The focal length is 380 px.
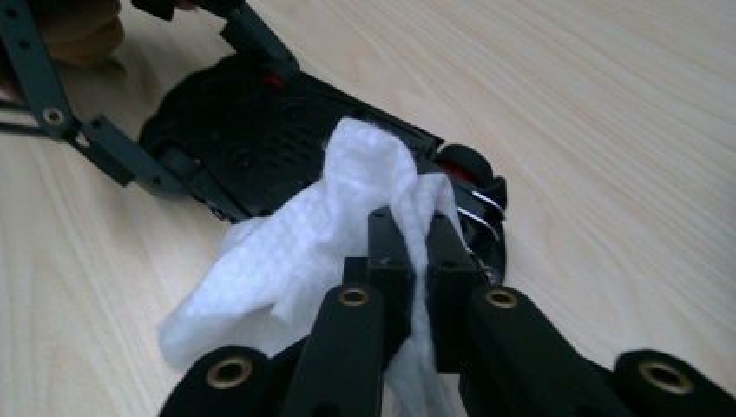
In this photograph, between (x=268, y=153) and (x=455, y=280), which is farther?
(x=268, y=153)

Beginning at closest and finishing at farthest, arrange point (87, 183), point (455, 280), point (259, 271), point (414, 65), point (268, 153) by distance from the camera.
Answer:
1. point (455, 280)
2. point (259, 271)
3. point (268, 153)
4. point (87, 183)
5. point (414, 65)

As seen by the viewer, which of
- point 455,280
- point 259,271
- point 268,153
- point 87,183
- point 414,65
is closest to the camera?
point 455,280

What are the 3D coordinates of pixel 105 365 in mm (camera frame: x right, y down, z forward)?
(-91, 55, 130)

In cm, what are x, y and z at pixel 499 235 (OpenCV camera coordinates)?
(4.0, 0.8, 11.5)

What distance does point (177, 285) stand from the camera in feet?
0.478

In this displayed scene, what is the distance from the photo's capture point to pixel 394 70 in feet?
0.702

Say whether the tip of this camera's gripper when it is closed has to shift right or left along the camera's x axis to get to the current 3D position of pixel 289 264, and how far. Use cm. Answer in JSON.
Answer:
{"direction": "left", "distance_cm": 3.0}

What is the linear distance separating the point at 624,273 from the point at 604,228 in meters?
0.020

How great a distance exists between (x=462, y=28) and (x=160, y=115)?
0.595ft

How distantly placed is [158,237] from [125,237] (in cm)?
1.4

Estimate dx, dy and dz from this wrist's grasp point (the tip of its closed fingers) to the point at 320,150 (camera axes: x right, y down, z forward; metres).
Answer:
(-0.027, -0.029, 0.035)

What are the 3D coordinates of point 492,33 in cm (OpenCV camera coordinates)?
(7.7, -10.8, 23.2)

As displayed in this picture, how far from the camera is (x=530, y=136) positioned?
186 millimetres

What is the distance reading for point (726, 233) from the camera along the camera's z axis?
15.6 cm

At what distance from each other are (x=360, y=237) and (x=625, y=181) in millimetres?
141

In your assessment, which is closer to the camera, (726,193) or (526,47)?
(726,193)

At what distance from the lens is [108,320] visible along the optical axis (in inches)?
5.45

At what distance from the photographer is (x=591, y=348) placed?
0.434 feet

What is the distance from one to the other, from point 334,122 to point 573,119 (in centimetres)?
12.5

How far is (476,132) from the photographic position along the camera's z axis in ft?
0.616

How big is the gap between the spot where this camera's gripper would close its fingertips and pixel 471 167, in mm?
38

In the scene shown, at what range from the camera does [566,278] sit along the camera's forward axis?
14.6 centimetres

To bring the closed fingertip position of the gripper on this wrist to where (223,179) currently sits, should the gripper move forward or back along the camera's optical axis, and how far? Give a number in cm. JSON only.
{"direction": "forward", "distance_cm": 3.0}

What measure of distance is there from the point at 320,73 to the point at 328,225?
139 millimetres

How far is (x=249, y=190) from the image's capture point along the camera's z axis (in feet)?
0.461

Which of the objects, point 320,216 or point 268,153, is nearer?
point 320,216
